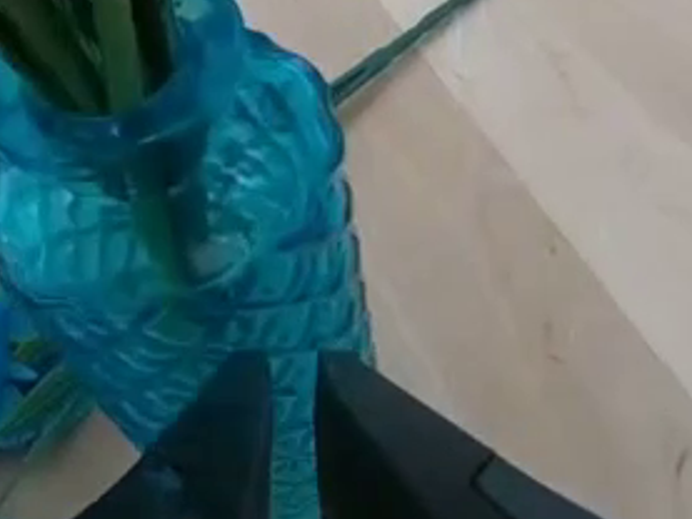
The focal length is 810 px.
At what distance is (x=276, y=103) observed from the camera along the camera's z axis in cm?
10.9

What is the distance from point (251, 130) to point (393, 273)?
5.24 inches

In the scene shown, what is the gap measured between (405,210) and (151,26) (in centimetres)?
16.2

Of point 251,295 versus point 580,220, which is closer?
point 251,295

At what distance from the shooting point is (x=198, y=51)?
0.10 metres

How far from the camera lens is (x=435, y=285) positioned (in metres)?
0.23

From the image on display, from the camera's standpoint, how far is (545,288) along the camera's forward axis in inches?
8.88

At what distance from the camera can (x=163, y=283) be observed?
4.17 inches

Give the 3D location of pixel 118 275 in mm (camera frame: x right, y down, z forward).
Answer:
(-31, 2, 106)

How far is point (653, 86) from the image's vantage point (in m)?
0.27

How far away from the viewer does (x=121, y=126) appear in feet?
0.32

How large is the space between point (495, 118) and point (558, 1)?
0.06m

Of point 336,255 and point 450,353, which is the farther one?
point 450,353

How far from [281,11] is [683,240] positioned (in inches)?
6.92

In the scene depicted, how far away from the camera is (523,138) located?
10.24 inches

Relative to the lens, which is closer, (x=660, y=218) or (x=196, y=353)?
(x=196, y=353)

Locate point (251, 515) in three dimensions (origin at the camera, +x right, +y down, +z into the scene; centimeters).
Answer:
(-0.8, 2.1, 6.6)

